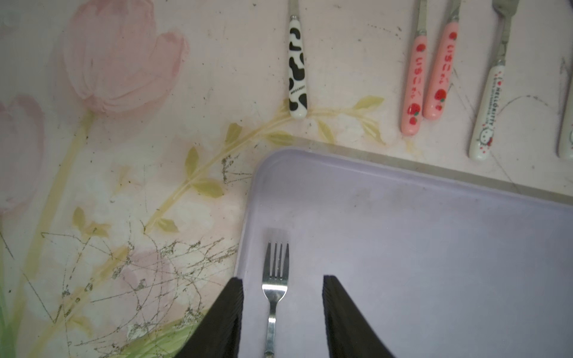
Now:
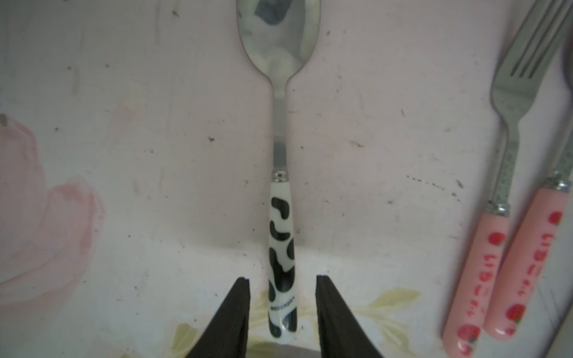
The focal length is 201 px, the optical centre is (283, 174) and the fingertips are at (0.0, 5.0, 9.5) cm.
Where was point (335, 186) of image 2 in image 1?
[326, 30]
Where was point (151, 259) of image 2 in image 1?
[215, 78]
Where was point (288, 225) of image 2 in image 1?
[300, 43]
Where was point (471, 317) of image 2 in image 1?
[413, 99]
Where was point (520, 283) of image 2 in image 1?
[439, 76]
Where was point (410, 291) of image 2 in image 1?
[377, 98]
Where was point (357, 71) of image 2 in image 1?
out of view
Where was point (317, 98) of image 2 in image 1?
out of view
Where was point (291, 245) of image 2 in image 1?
[302, 56]
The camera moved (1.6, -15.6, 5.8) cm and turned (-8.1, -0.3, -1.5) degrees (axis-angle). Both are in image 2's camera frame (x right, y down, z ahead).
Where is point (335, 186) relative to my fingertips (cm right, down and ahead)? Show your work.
Same point in image 1: (326, 30)
Lens distortion: small, but non-square pixels can throw off triangulation
Depth by eye ≈ 11.0 cm
Right of the camera = (x - centre x) · depth / focal length = (335 - 283) · 11.0 / 201 = 2.8 cm
Down from the camera = (y - centre y) · depth / focal length = (186 - 174) · 11.0 / 201 = 0.7 cm
From the fingertips = (right, down, depth) - fingertips = (2.8, 0.7, 11.0) - (0.0, 5.0, 9.5) = (2.8, -4.3, 1.5) cm
Would closing now pinch that exact spot? no
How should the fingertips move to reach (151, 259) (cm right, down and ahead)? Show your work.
Same point in image 1: (215, 78)
Lens distortion: small
Corrected for the turn = (215, 78) rotated by (8.1, 0.3, 1.5) degrees = (214, 39)
Disparity in y = 39 - 259 = -220 px
Pixels from centre = 39 - 174 = -135 px
Depth = (focal length · move down - pixels from centre · move ahead) / disparity = (201 · (-15.6) - (-135) · 5.8) / (-220) = (-3135.6 - (-783)) / (-220) = -2352.6 / (-220) = 10.7 cm
Right of the camera ≈ -7.0 cm
Down from the camera ≈ 4.2 cm
From the fingertips = (right, down, depth) - fingertips = (-7.0, 4.2, 10.7) - (0.0, 5.0, 9.5) = (-7.0, -0.8, 1.2) cm
Would closing now pinch that exact spot? no
